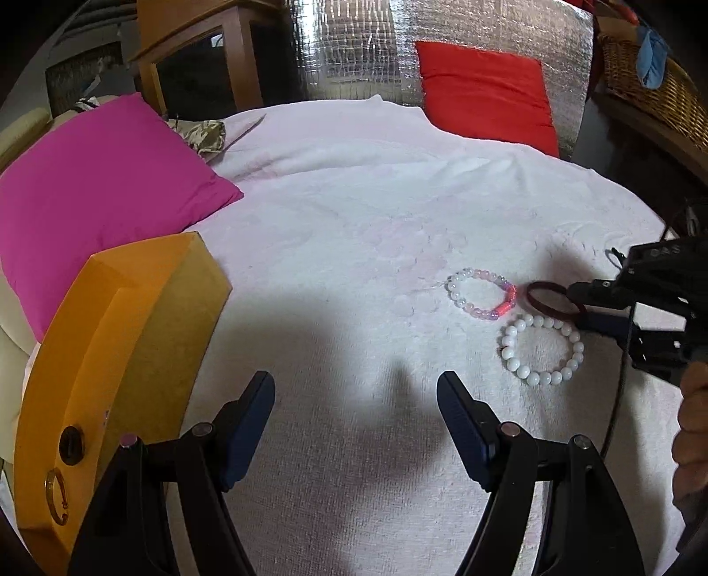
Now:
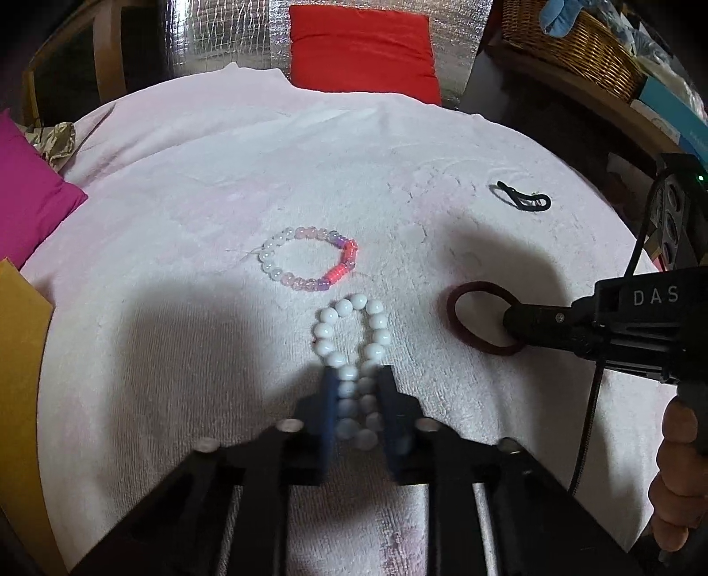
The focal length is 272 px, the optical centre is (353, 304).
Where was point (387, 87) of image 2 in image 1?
[513, 136]
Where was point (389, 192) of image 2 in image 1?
[535, 251]
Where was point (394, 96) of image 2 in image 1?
[521, 148]
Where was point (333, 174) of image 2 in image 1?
[493, 228]
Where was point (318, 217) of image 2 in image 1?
[489, 265]
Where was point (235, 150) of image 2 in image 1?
[402, 188]
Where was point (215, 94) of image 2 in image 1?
[367, 126]
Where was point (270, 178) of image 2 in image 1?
[444, 223]
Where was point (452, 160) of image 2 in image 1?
[577, 223]
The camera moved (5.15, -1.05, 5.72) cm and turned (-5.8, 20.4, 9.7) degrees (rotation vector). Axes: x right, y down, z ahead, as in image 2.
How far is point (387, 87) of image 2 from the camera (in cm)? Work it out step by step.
In image 1: (513, 136)
Lens distortion: too large to triangulate
Estimated depth ≈ 49.6 cm
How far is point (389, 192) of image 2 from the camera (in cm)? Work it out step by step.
In image 1: (535, 251)
Lens distortion: too large to triangulate
Estimated depth ≈ 20.3 cm
